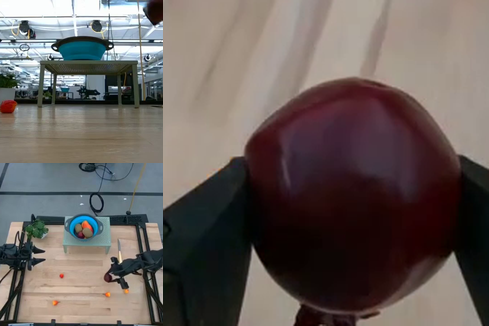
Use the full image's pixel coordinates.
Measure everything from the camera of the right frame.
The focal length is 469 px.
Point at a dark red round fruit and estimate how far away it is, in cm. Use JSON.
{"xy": [356, 193], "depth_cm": 8.1}
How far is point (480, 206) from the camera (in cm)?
8.5
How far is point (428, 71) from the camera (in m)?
0.342
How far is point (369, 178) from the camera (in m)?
0.081
